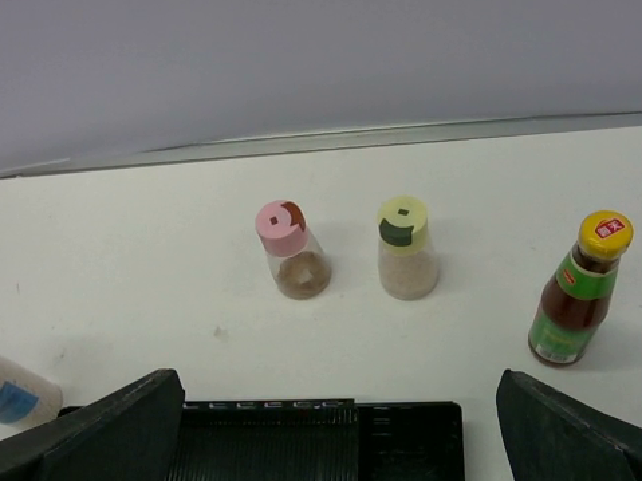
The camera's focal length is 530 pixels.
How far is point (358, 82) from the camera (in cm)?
63.9
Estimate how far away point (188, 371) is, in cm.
57.0
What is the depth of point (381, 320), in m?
0.559
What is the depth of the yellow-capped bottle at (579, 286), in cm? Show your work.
Real size ≈ 4.4 cm
Endpoints: (555, 274), (608, 301)
Apparent size = sqrt((608 - 555)^2 + (301 - 274)^2) = 59 px
Depth = focal length * real size / apparent size = 530 * 4.4 / 59 = 39.5 cm
